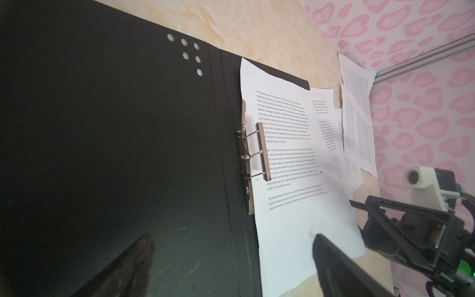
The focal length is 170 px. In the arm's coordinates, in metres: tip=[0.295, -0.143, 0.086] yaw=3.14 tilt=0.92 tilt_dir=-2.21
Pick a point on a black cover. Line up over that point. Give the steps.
Black cover: pixel (121, 162)
Going straight down, the gripper lands at: (178, 224)
Gap right in the image ≈ -0.050 m
Gap up in the image ≈ 0.049 m
Image right, in the arm's axes = (cos(yaw), sin(yaw)) = (cos(3.14), sin(3.14)) = (-1.000, 0.002)
Image up, in the arm's axes = (-sin(yaw), cos(yaw)) = (-0.002, -1.000)
Move = gap right × image right + gap up × image up = -0.050 × (-1.000, 0.002) + 0.049 × (-0.002, -1.000) = (0.050, -0.049) m
Goal = tip + move = (0.295, -0.143) + (0.050, -0.049) = (0.345, -0.192) m
Length of the move = √(0.050² + (-0.049)²) = 0.070 m
Lined up to begin with (within 0.02 m)? 0.070 ≥ 0.02, so no
